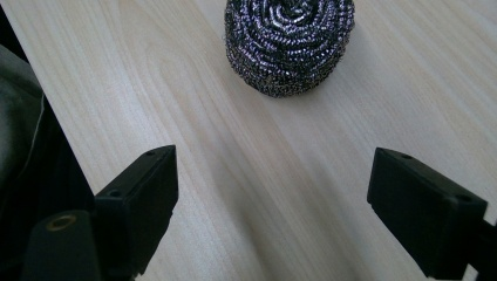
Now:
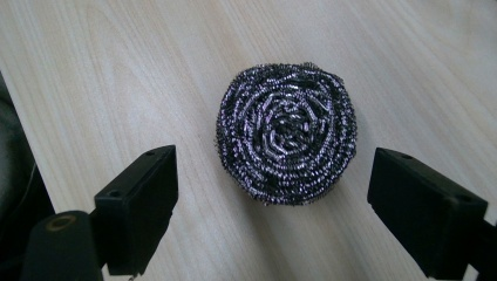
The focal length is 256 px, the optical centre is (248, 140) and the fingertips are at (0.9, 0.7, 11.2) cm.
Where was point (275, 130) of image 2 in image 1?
[281, 4]
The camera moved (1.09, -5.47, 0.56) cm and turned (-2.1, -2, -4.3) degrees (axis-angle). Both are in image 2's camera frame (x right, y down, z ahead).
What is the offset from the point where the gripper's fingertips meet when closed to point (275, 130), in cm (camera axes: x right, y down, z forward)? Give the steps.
In image 1: (281, 4)
Lens distortion: small
With the camera's turn undone = (281, 4) rotated by (2.1, 2, 4.3) degrees = (302, -6)
Shift in y = -6 - 130 = -136 px
Pixels from centre = -6 - 140 = -146 px
Depth = (focal length · move down - pixels from centre · move ahead) / shift = (256 · (-5.47) - (-146) · 0.56) / (-136) = (-1400.32 - (-81.76)) / (-136) = -1318.56 / (-136) = 9.7 cm
Right of the camera = (x - centre x) · depth / focal length = (275 - 248) · 9.7 / 256 = 1.0 cm
Down from the camera = (y - centre y) · depth / focal length = (130 - 140) · 9.7 / 256 = -0.4 cm
Offset = (right, down, depth) - fingertips = (1.0, -0.4, 9.7) - (0.9, 0.7, 11.2) = (0.1, -1.1, -1.5) cm
Would closing now pinch that exact spot? maybe
